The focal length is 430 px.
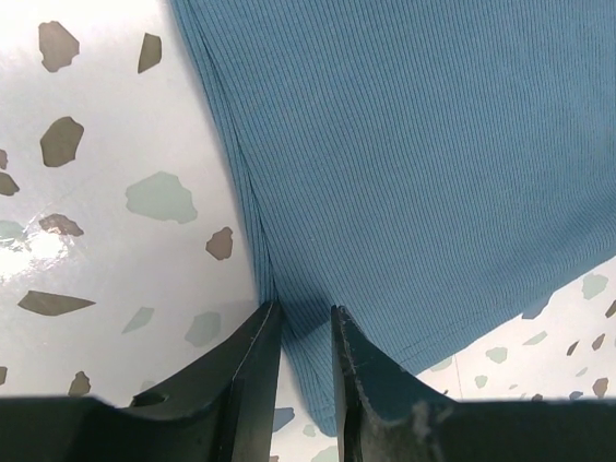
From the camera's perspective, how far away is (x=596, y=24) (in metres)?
0.150

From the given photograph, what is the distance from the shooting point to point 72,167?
0.378 ft

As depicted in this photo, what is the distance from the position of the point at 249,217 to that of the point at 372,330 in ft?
0.233

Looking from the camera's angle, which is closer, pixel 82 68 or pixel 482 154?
pixel 82 68

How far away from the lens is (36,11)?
101mm

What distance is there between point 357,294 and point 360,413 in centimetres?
9.6

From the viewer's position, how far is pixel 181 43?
113 millimetres

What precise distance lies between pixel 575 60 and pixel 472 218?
0.069 m

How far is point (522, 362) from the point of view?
21.3 cm

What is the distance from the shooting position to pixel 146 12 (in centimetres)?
10.8

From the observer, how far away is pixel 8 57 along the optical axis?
0.337 ft

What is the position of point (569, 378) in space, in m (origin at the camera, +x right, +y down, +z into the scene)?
(0.151, 0.085, 0.234)

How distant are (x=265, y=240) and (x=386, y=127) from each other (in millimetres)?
54

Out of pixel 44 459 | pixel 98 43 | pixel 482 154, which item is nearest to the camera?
pixel 44 459

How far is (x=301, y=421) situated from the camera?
6.95 inches

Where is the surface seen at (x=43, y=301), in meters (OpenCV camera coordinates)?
(-0.077, 0.021, 0.125)

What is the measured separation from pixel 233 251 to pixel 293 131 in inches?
1.68

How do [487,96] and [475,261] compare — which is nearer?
[487,96]

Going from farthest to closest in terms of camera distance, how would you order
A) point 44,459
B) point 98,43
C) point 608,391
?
point 608,391, point 98,43, point 44,459

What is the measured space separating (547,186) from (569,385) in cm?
13.7

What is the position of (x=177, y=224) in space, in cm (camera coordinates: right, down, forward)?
(-3.9, -0.2, 13.0)

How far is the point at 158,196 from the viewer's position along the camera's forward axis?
12.5 centimetres
